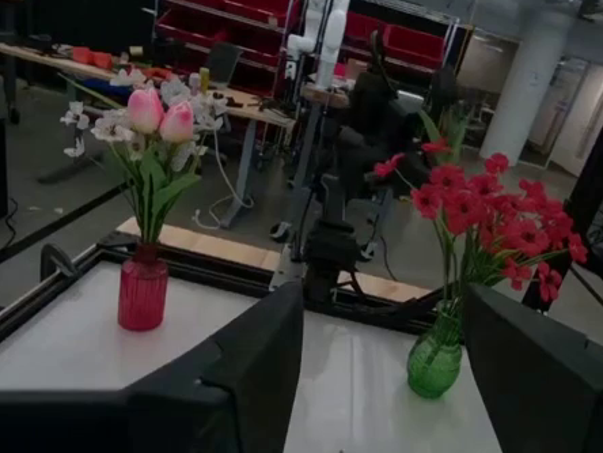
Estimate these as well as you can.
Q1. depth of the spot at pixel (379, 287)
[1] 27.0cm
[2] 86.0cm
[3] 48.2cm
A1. 2

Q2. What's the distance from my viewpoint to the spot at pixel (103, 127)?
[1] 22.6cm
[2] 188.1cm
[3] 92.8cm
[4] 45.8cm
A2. 4

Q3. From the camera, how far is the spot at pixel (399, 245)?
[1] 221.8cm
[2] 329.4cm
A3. 2

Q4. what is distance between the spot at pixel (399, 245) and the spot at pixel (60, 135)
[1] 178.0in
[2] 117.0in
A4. 2

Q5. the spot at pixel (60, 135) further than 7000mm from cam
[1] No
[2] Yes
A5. 1

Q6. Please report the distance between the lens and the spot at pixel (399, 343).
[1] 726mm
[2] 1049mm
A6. 1

